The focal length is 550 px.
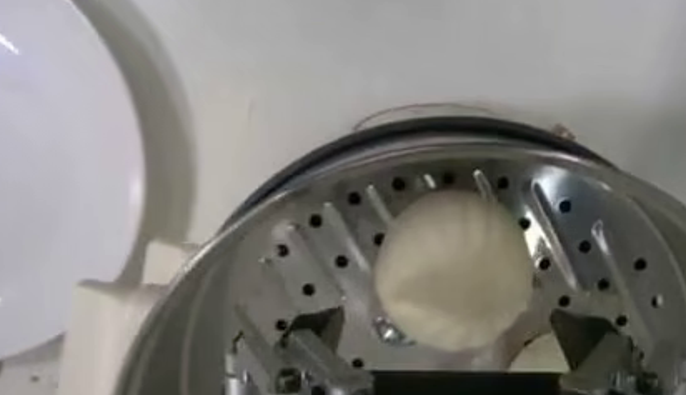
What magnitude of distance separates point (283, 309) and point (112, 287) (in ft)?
0.278

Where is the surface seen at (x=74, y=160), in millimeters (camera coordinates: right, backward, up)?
(-192, -425, 27)

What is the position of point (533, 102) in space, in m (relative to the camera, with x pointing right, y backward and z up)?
(0.146, -0.400, 0.073)

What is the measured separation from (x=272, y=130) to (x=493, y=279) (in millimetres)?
236

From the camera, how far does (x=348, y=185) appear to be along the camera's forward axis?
0.904ft

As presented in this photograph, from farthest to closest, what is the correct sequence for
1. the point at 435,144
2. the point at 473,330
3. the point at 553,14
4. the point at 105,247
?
the point at 105,247 → the point at 553,14 → the point at 473,330 → the point at 435,144

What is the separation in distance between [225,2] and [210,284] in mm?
216

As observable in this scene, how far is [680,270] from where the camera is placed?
26.7 cm

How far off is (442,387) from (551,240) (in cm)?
14.8

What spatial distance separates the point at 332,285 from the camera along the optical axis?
29.0cm

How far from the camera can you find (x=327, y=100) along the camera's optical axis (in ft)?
1.344

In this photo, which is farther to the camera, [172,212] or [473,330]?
[172,212]

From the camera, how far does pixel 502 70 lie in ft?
1.301

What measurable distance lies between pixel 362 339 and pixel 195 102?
22.2 centimetres

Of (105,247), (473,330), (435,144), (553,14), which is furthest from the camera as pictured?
(105,247)

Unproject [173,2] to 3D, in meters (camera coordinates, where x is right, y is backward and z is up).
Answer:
(-0.116, -0.400, 0.136)

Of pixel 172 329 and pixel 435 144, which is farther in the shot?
pixel 172 329

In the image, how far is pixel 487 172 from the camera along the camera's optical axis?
0.267m

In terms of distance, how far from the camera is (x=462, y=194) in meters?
0.262

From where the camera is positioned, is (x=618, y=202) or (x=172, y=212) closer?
(x=618, y=202)

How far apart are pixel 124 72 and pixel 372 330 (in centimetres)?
26.3

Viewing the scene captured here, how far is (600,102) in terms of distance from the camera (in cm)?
39.7

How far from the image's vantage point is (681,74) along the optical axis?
38.7cm
